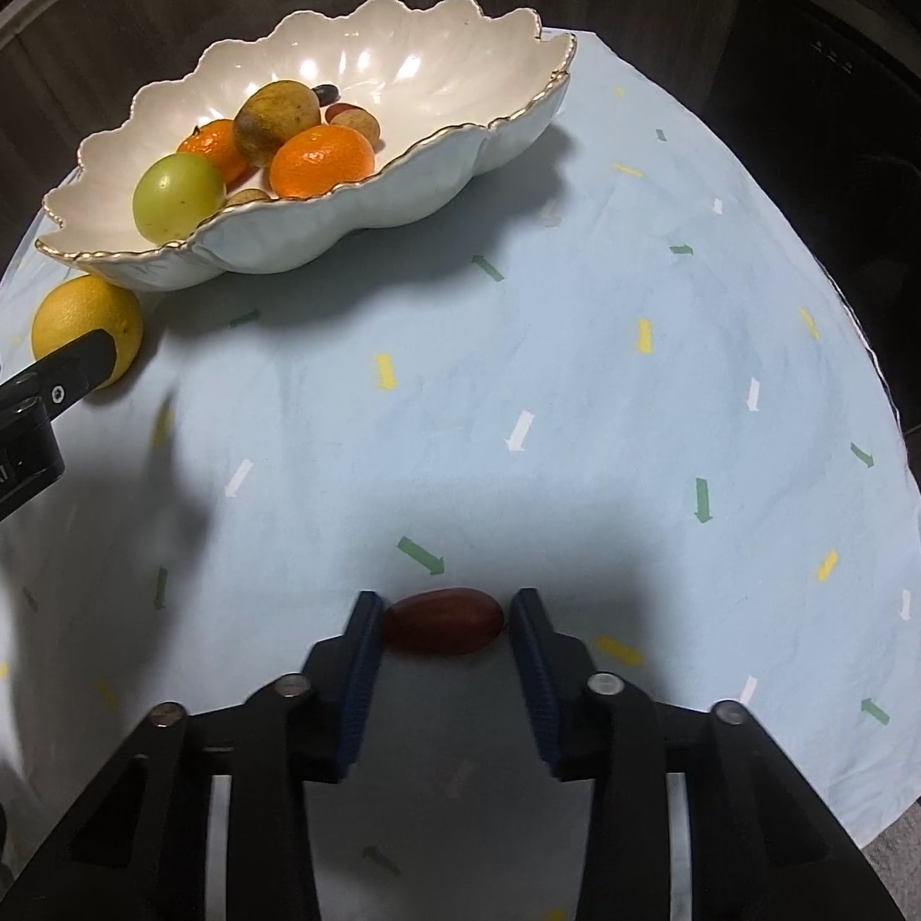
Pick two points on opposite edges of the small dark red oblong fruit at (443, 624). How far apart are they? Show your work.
True size ≈ 1.9 cm
Endpoints: (441, 589), (446, 658)
Size in pixels = √((446 - 441)² + (658 - 589)²) = 69 px
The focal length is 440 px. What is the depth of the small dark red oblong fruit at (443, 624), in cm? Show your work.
Distance from the camera = focal length × true size / size in pixels = 440 × 1.9 / 69 = 12.1 cm
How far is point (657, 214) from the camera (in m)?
0.159
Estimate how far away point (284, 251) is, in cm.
11.8
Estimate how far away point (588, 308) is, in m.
0.148
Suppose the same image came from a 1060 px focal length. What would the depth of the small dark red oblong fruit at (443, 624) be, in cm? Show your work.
Distance from the camera = focal length × true size / size in pixels = 1060 × 1.9 / 69 = 29.2 cm
